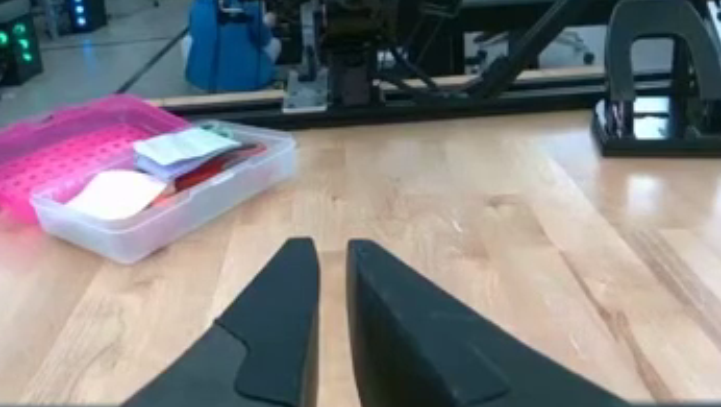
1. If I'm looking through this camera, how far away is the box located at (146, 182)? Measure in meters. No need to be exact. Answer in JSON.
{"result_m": 0.55}
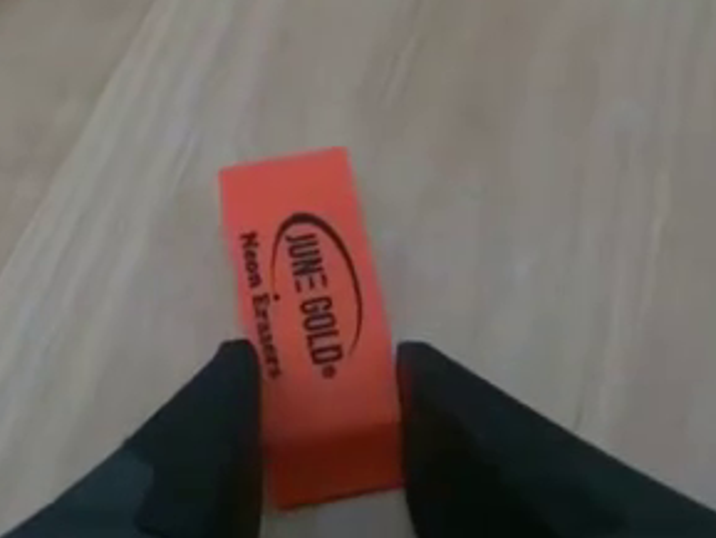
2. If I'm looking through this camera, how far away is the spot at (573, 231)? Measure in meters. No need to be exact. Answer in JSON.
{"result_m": 0.12}
